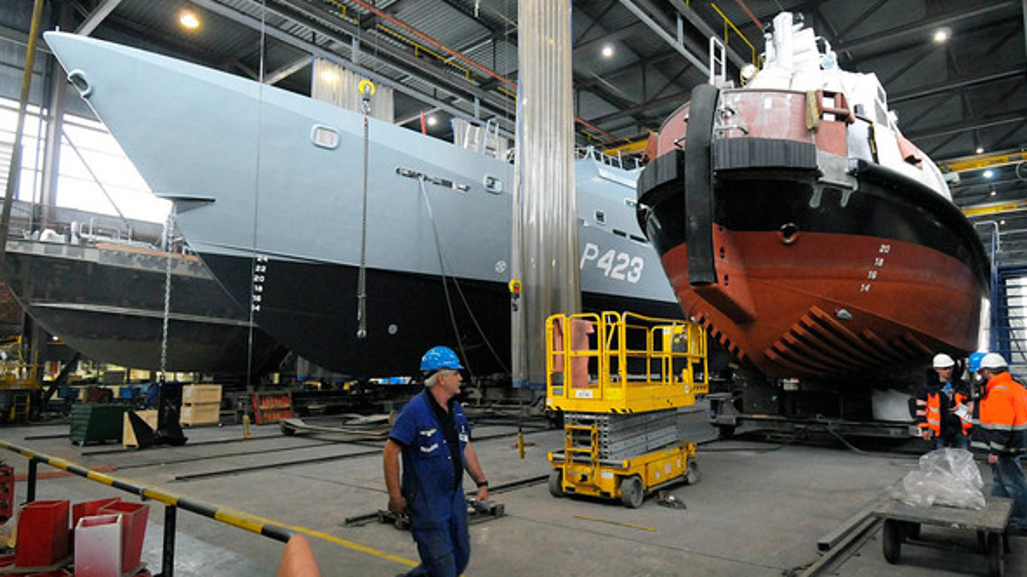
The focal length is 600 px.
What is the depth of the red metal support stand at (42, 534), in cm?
284.2
